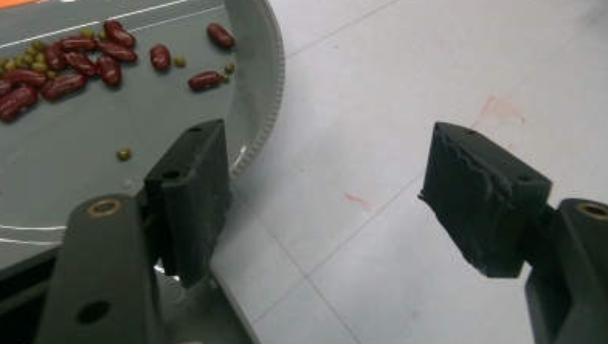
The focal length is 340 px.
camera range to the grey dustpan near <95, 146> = 5.5 inches
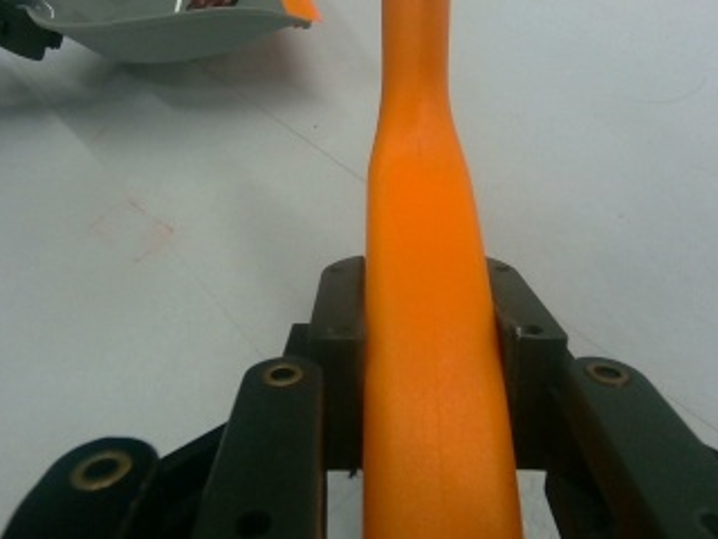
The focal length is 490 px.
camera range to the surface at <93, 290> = 8.9 inches
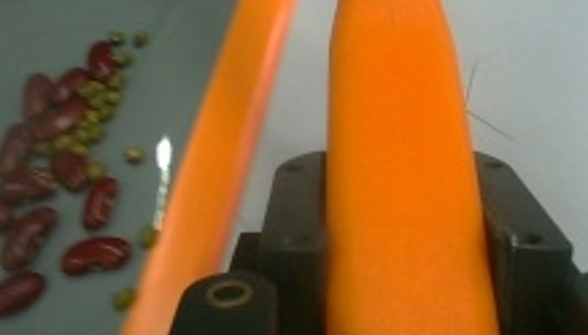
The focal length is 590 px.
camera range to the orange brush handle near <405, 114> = 3.7 inches
